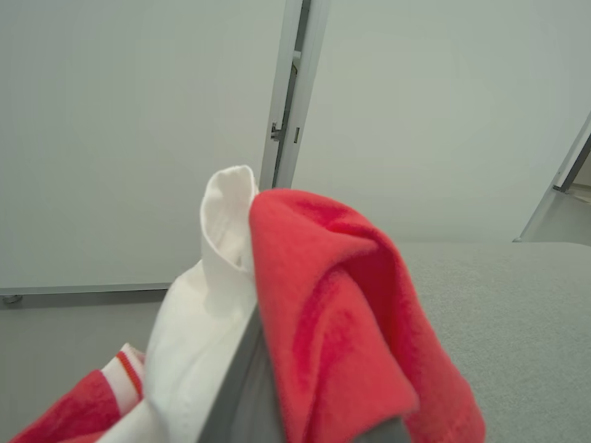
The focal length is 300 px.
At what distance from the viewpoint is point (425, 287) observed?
44.2 centimetres

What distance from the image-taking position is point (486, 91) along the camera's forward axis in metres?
0.779

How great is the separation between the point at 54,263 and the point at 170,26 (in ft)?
1.829

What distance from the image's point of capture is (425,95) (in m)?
0.734

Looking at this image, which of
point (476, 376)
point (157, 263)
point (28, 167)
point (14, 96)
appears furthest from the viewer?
point (157, 263)

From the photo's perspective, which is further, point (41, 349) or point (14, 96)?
point (41, 349)

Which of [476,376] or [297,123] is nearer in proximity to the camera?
[476,376]

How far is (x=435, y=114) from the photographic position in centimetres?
77.0

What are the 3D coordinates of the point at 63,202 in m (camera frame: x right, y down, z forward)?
(-0.475, -0.038, 0.602)

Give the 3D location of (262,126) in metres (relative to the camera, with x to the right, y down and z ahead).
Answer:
(-0.072, -0.208, 0.660)

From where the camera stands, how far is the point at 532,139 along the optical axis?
0.911m

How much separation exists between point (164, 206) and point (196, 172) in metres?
0.106

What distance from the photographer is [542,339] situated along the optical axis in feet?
1.272

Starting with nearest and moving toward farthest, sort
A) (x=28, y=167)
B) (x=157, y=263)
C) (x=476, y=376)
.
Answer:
(x=476, y=376) → (x=28, y=167) → (x=157, y=263)

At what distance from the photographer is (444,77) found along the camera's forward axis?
2.382 ft

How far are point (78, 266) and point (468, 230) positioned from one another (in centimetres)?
114.3

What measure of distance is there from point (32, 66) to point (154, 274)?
1.585 feet

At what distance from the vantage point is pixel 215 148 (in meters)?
0.649

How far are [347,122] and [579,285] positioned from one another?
22.32 inches

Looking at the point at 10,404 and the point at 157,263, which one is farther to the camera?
the point at 157,263

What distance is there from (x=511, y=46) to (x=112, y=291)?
47.32 inches

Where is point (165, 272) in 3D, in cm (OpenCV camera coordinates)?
(-32.6, 12.8, 75.0)

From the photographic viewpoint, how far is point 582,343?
397 millimetres
